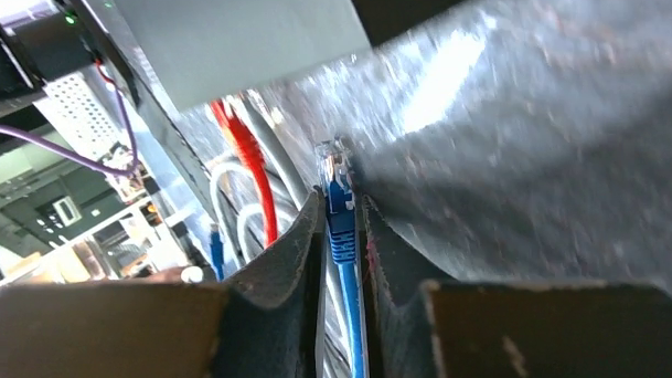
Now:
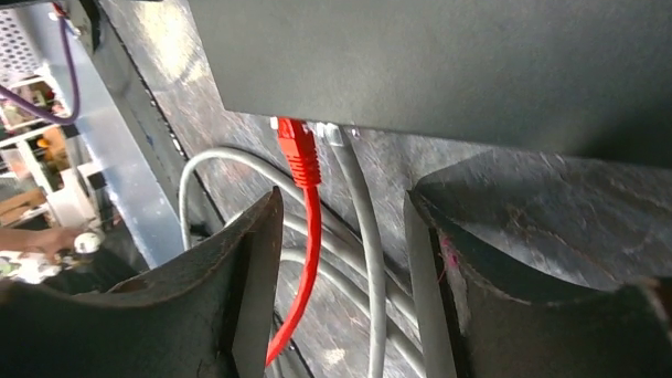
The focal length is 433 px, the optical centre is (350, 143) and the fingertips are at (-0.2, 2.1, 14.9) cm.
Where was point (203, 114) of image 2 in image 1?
[209, 139]
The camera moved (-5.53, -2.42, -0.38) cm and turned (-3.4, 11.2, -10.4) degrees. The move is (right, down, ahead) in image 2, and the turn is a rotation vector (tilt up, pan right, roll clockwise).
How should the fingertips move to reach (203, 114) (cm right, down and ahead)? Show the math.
Match in image 1: (209, 139)
Lens distortion: small
With the camera's turn undone = (209, 139) rotated by (3.4, -11.2, 10.4) degrees = (113, 76)
Shift in x = 113 - 203 = -90 px
Pixels from centre = 113 - 350 = -237 px
Depth = (focal length * move right - pixels from centre * move ahead) / shift = (433 * (-5.53) - (-237) * (-0.38)) / (-90) = (-2394.49 - 90.06) / (-90) = -2484.55 / (-90) = 27.6 cm
Right of the camera = (x - centre x) * depth / focal length = (203 - 350) * 27.6 / 433 = -9.4 cm
Down from the camera = (y - centre y) * depth / focal length = (114 - 143) * 27.6 / 433 = -1.8 cm
From the fingertips = (right, down, depth) - fingertips = (-9.4, -1.8, 27.6) - (-0.2, 2.1, 14.9) = (-9.2, -3.9, 12.7) cm
Would the fingertips close on that exact spot? no
